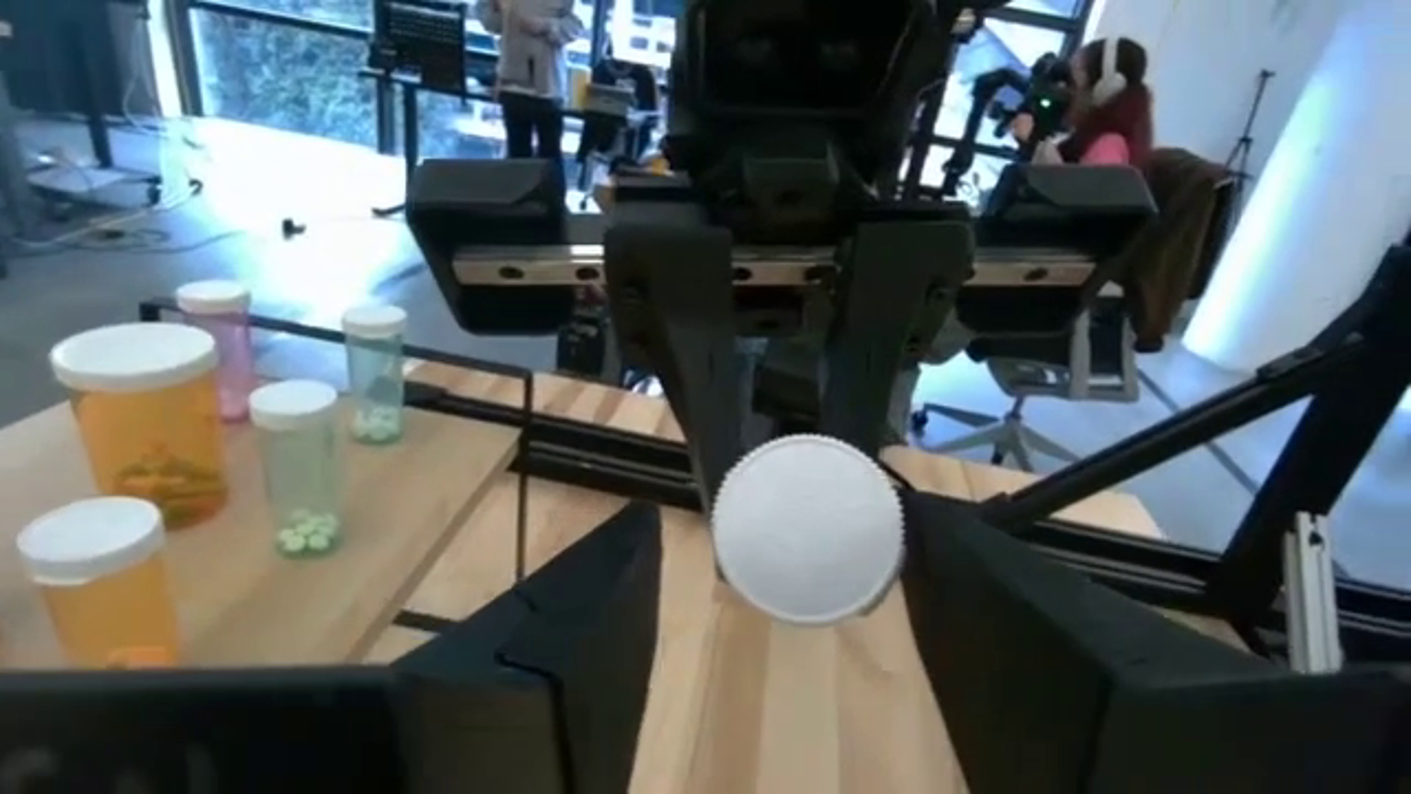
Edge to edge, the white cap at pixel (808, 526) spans 1.1 inches.
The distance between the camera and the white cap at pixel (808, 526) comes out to 4.0 inches.
